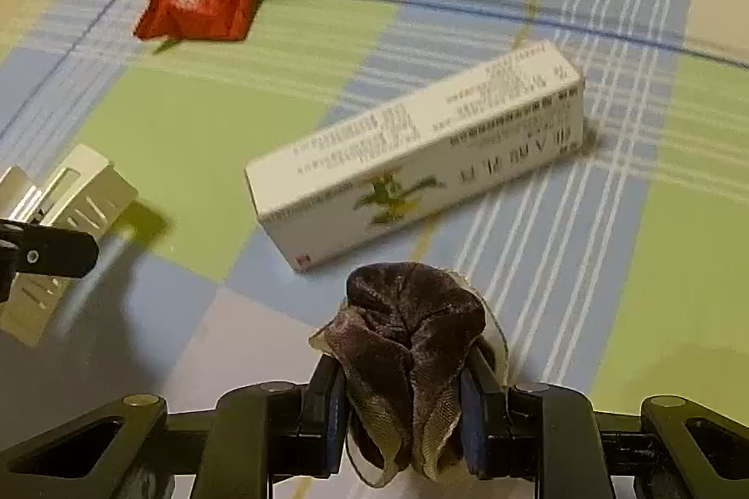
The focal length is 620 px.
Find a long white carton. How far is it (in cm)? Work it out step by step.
Location: (395, 164)
Opposite edges: (260, 222), (582, 82)
Span in pixels = √((582 − 260)² + (222 − 82)²) = 351 px
Physical span ≈ 12.5 cm
Distance from the camera = focal length × physical span / span in pixels = 620 × 12.5 / 351 = 22.1 cm
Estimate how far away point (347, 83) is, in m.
0.291
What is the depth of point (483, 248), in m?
0.230
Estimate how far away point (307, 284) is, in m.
0.236
